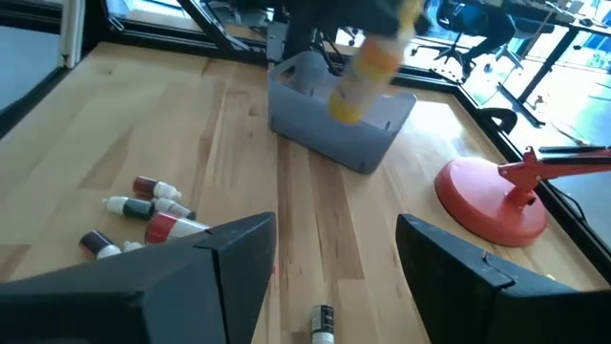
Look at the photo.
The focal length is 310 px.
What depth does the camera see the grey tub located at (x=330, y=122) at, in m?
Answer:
0.400 m
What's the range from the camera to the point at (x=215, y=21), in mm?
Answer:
559 mm
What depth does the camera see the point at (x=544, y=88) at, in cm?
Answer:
320.2 cm
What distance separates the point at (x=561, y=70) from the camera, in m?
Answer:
3.463 m
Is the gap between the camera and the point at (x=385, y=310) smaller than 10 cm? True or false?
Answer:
false
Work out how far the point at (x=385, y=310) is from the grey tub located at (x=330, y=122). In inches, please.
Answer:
8.9 in
